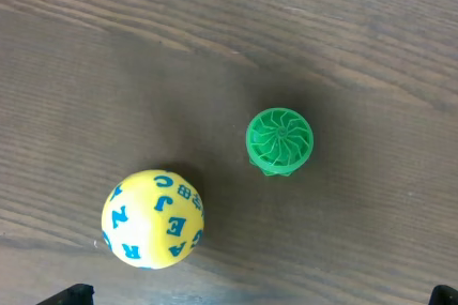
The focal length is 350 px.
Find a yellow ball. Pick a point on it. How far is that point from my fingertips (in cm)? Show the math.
Where the fingertips would meet: at (253, 304), depth ≈ 9.5 cm
Yellow ball: at (152, 214), depth ≈ 20.6 cm
Ahead = object depth - fingertip depth = 20.6 - 9.5 = 11.1 cm
Right of the fingertips ≈ -6.1 cm
Down from the fingertips ≈ -1.4 cm
Distance = √(ahead² + right² + down²) = √(11.1² + (-6.1)² + (-1.4)²) = 12.7 cm
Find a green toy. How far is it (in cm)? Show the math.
Pixel: (278, 132)
Edge pixels: (246, 142), (313, 142)
Span in pixels = 313 - 246 = 67 px
True span ≈ 5.0 cm
Depth = focal length · true span / span in pixels = 350 · 5.0 / 67 = 26.1 cm
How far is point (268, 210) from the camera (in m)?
0.277
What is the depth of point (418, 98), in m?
0.311
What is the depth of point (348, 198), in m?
0.285
